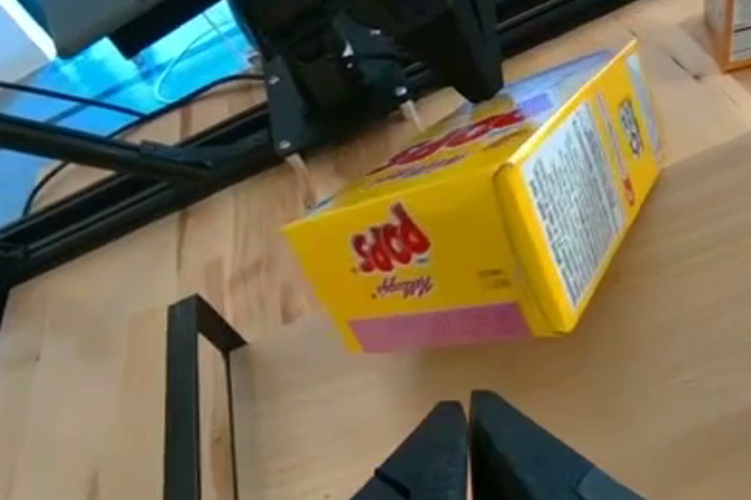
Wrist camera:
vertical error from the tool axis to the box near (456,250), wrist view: up 0.02 m
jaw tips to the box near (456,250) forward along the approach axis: 0.04 m
